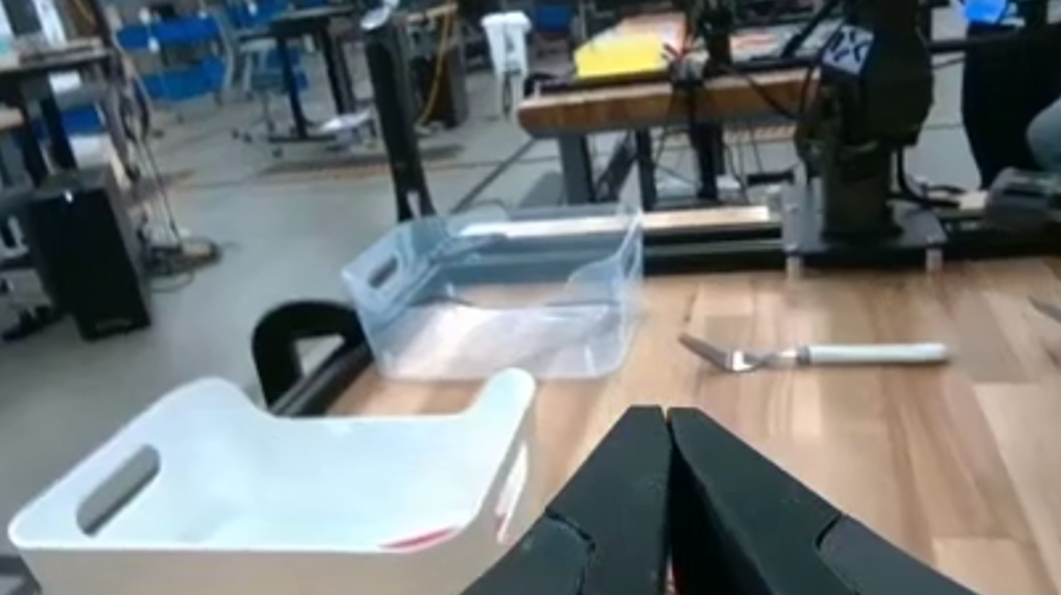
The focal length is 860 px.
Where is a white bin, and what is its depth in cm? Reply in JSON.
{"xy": [236, 514], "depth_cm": 45.7}
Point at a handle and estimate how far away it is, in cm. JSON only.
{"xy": [837, 353], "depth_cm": 55.2}
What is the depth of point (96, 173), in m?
3.357
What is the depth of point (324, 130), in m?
5.789
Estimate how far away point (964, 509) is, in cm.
40.2
